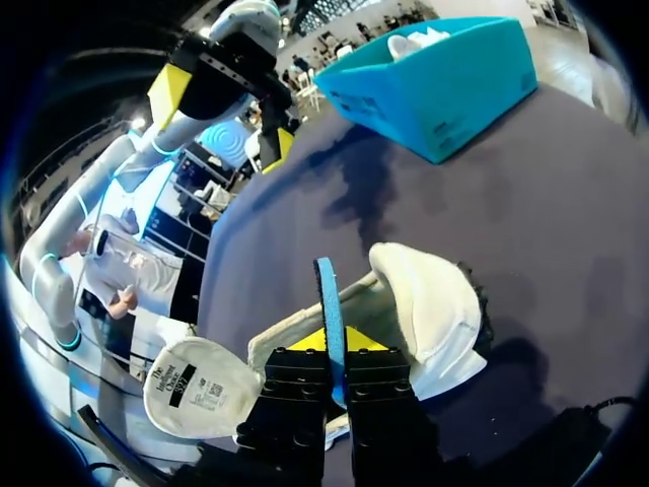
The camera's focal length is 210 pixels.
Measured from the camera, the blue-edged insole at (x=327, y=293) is 9.6cm away.
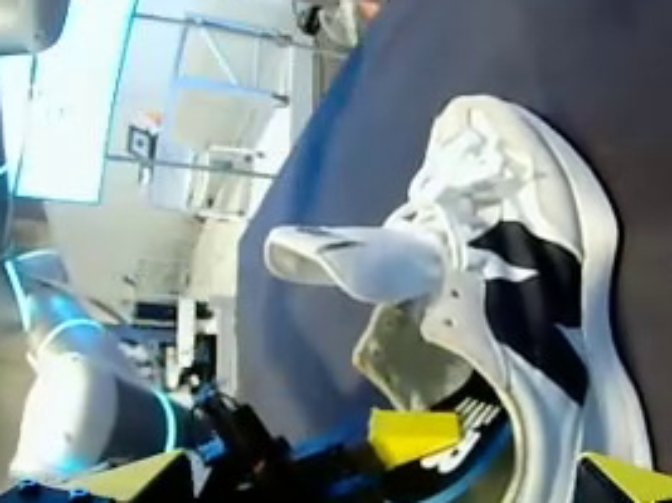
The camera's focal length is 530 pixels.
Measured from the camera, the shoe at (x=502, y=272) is 24.3cm away.
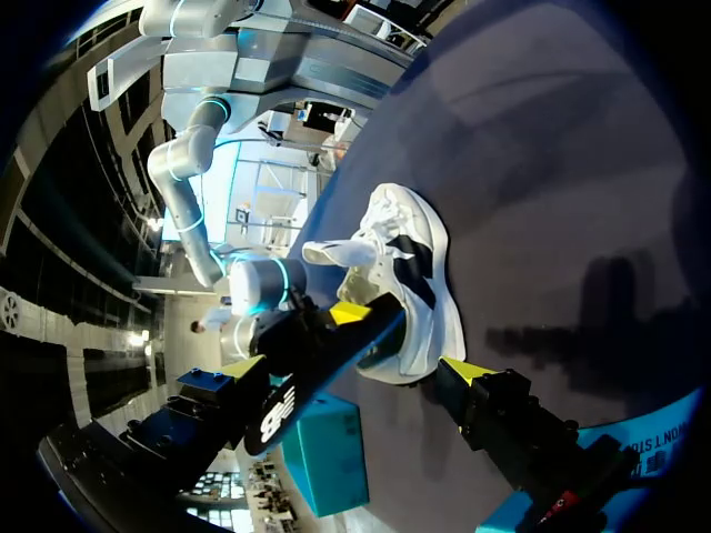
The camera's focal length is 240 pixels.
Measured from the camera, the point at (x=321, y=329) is 28.8cm away.
